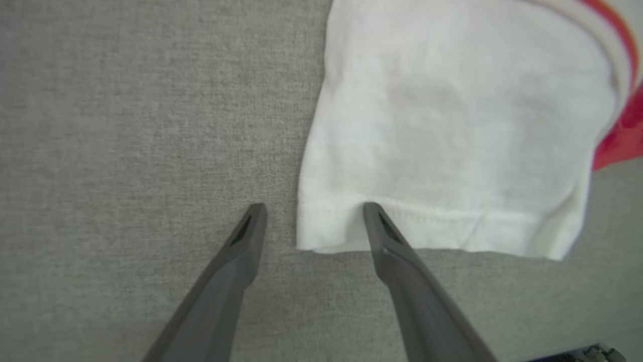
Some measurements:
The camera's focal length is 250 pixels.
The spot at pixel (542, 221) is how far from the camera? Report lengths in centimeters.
13 centimeters
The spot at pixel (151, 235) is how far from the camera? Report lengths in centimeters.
9 centimeters
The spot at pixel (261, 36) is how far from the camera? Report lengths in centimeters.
10 centimeters
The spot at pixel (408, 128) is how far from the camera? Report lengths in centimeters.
11 centimeters
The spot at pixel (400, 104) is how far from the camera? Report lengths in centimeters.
11 centimeters
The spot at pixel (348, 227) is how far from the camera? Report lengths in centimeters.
11 centimeters
